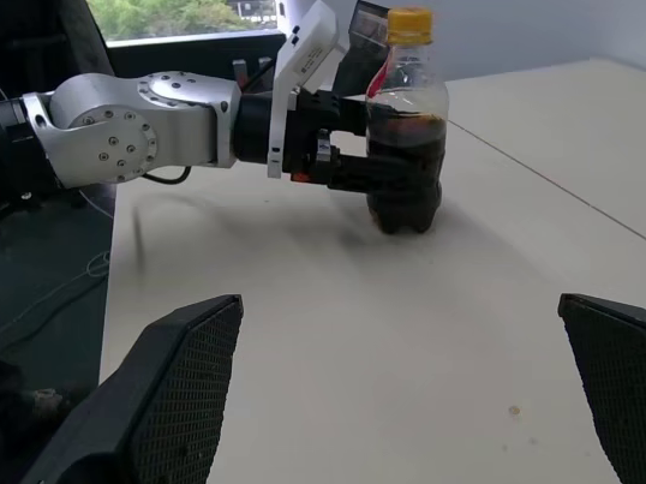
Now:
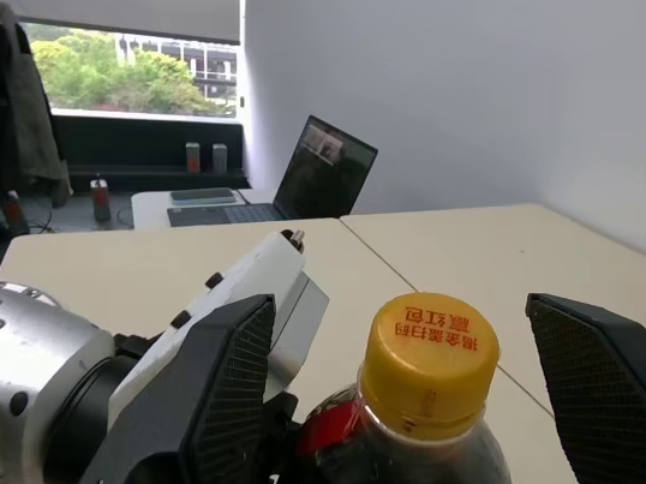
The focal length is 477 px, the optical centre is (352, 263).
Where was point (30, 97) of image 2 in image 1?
[85, 30]
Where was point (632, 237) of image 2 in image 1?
out of view
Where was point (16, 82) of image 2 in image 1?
[69, 15]
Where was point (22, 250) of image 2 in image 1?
hidden
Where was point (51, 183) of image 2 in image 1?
hidden
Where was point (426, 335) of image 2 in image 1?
moved
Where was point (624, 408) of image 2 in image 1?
on the gripper
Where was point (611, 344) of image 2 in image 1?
on the gripper
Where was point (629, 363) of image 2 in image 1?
on the gripper
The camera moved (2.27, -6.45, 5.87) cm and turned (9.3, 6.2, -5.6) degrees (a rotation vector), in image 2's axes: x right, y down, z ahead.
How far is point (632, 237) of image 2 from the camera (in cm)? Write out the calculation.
Match in image 1: out of view, so can't triangulate
Depth ≈ 66.3 cm
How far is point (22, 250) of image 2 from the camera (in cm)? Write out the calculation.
Match in image 1: hidden, so can't triangulate
Depth ≈ 47.1 cm
